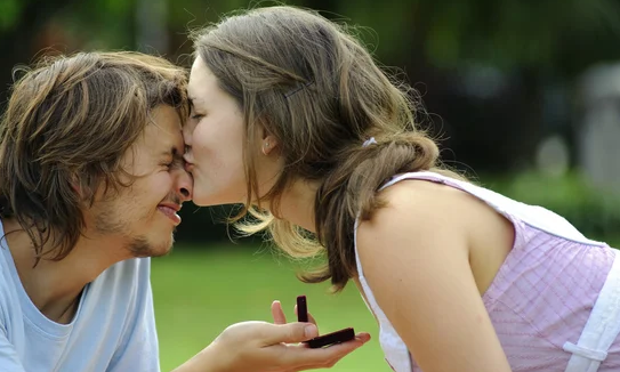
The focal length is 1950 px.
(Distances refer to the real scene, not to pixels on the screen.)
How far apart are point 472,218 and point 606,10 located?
93.1 feet

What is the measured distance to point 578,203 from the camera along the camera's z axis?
30114 mm

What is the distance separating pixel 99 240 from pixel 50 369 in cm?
46

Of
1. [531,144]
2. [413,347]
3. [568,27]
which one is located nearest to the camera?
[413,347]

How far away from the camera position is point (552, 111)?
51176 millimetres

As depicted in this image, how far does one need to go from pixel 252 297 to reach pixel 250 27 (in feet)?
49.4

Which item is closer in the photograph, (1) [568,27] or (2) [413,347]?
(2) [413,347]

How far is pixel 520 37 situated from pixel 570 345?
24393 mm

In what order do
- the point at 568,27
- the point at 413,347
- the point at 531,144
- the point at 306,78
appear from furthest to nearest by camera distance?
the point at 531,144 → the point at 568,27 → the point at 306,78 → the point at 413,347

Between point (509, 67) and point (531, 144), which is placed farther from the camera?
point (531, 144)

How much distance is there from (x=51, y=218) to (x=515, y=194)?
2791 centimetres

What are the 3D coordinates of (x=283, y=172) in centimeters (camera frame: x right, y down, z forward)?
(-8, -4, 620)

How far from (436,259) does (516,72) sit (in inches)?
1492

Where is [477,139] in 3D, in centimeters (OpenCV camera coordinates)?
(384, -106, 4468)

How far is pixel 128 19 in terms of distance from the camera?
31.6 meters

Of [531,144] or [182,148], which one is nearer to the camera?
[182,148]

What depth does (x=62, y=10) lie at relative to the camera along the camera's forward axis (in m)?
30.0

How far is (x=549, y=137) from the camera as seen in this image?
171 ft

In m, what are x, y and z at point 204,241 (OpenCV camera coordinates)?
(-1.61, 0.85, 29.96)

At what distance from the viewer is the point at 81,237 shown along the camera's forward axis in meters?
6.47

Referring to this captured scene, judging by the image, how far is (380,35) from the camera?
28.0 meters

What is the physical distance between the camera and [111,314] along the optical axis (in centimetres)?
682

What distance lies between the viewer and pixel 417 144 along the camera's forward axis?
19.7 feet
